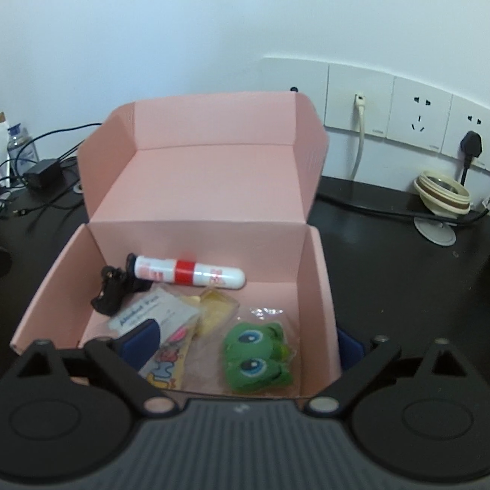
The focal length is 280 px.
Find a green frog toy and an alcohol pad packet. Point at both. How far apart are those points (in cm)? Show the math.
Green frog toy: pixel (257, 354), depth ≈ 15.5 cm
Alcohol pad packet: pixel (155, 311), depth ≈ 18.2 cm
Difference across the image ≈ 7.0 cm
Depth difference = 18.2 − 15.5 = 2.7 cm
Distance = √(difference across the image² + depth difference²) = √(7.0² + 2.7²) = 7.5 cm
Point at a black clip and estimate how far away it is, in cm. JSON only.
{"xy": [112, 290], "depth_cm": 19.0}
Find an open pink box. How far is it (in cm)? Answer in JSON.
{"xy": [197, 196], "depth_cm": 20.8}
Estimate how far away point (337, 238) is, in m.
0.266
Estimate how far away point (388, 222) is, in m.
0.285
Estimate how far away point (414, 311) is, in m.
0.195
